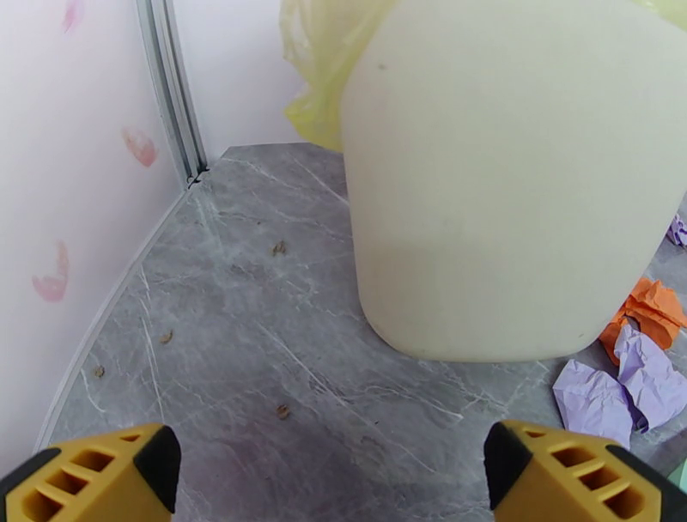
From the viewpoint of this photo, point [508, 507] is 71 mm away.
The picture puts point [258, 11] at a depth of 328 mm.
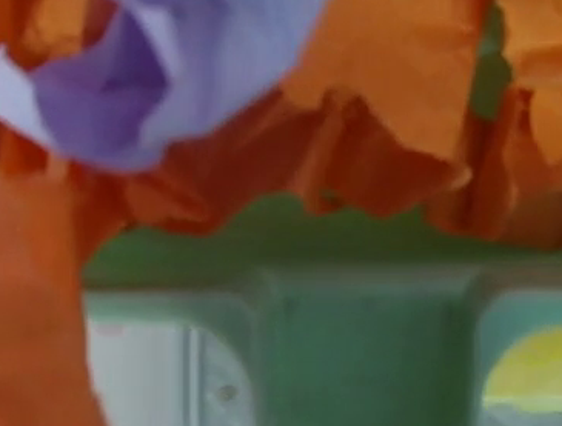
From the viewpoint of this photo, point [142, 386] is 495 mm away.
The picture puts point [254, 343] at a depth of 72 mm.
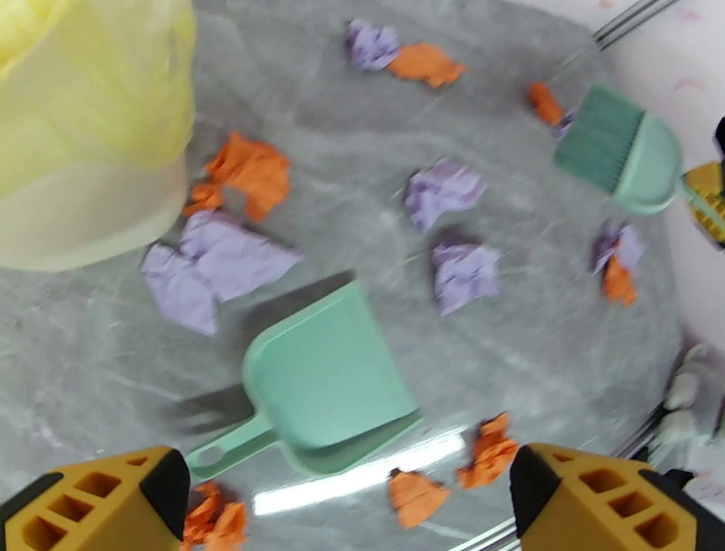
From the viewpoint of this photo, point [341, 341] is 333 mm away.
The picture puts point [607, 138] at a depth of 253 mm.
